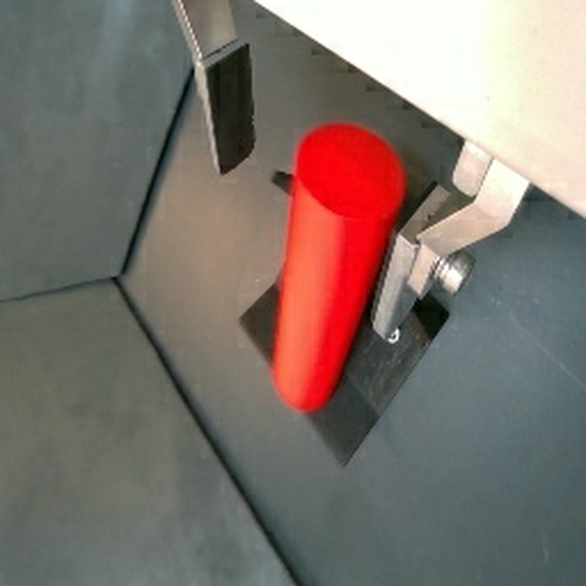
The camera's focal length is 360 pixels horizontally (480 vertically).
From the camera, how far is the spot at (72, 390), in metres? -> 0.385
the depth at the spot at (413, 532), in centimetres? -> 27.2
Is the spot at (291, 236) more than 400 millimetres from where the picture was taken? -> No.
